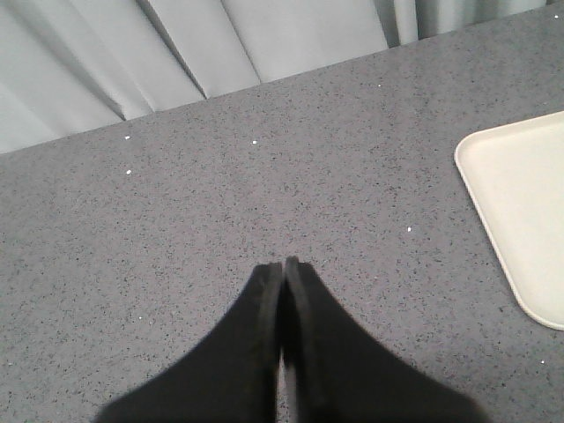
Operator: Looking at this photo, would you say pixel (39,30) is nearer to the camera than the plate located at (520,195)?
[A] No
[B] Yes
Robot: A
Operator: Looking at this photo, would you say pixel (410,119) is nearer to the camera than pixel (355,376)?
[A] Yes
[B] No
Robot: B
Operator: Guess how far pixel (96,308) is from the lens.
[A] 302 millimetres
[B] 189 millimetres
[C] 118 millimetres
[D] 484 millimetres
Robot: D
Operator: Measure how far pixel (67,350) and the plate located at (520,195) are from each other.
[A] 489 millimetres
[B] 223 millimetres
Robot: A
Operator: Is pixel (488,125) in excess of 1000 millimetres from the lens?
[A] No
[B] Yes
Robot: A
Operator: What's the camera's distance to pixel (67,350)?
[A] 463 millimetres
[B] 985 millimetres
[C] 2097 millimetres
Robot: A
Operator: distance from camera to pixel (179,256)?
[A] 231 millimetres
[B] 50 millimetres
[C] 497 millimetres
[D] 107 millimetres
Robot: C
